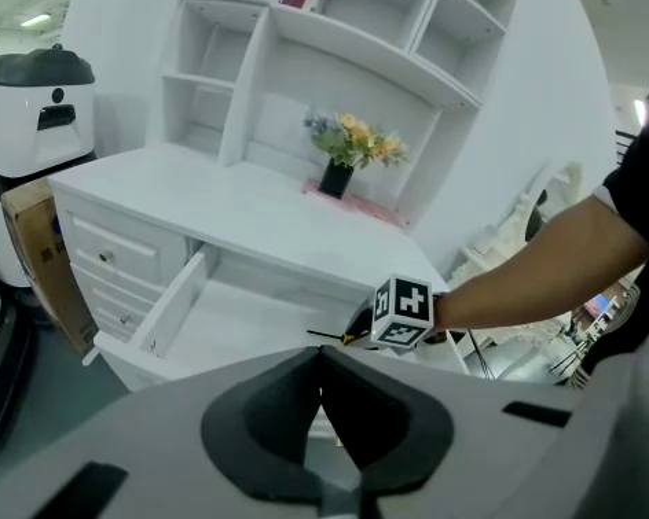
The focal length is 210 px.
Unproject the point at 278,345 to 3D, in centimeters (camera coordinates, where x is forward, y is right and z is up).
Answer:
(35.1, -8.1, -15.4)

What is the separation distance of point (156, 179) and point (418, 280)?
0.581 m

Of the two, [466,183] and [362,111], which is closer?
[362,111]

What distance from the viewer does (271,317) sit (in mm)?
394

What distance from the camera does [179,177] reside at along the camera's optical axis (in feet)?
1.420

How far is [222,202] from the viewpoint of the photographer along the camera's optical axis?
419 mm

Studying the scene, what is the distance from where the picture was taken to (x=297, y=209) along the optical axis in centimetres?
54.4

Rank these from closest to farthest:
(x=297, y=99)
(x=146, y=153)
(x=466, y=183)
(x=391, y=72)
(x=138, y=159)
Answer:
(x=138, y=159) < (x=146, y=153) < (x=391, y=72) < (x=297, y=99) < (x=466, y=183)

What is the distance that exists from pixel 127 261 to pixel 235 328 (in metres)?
0.284

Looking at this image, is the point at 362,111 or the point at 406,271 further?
the point at 362,111

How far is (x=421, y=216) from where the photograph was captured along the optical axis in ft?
2.336

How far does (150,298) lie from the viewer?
1.263ft

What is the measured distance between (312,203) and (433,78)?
0.553 m

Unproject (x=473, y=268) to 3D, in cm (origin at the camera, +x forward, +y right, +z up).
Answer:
(98.3, 80.2, -5.3)

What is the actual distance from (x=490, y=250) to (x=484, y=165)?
469 millimetres

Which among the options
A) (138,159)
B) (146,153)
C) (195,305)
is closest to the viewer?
(195,305)

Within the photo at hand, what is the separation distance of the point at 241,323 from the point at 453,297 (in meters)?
0.347

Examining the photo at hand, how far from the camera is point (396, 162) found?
1.916ft

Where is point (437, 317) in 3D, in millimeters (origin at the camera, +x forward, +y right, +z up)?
(271, 162, -84)

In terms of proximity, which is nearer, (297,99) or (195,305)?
(195,305)

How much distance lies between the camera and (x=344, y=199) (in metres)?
0.762

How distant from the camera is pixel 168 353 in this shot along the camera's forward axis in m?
0.252

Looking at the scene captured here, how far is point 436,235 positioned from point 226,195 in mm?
1020
